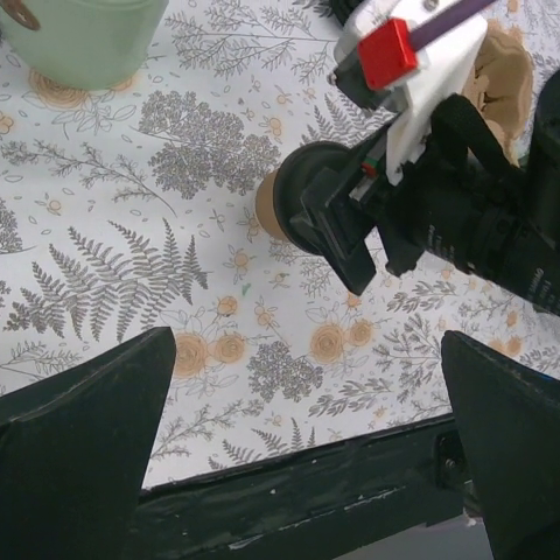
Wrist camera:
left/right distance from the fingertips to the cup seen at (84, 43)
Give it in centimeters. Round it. left: 14 centimeters
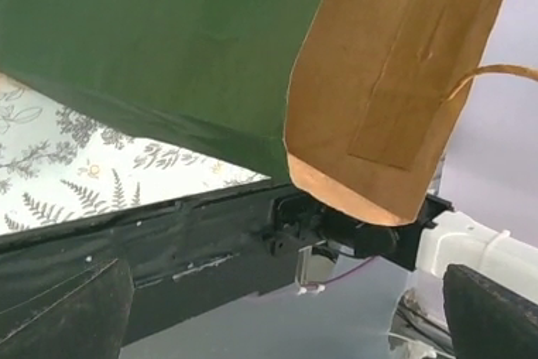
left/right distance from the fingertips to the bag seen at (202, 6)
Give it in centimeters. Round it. left: 3 centimeters
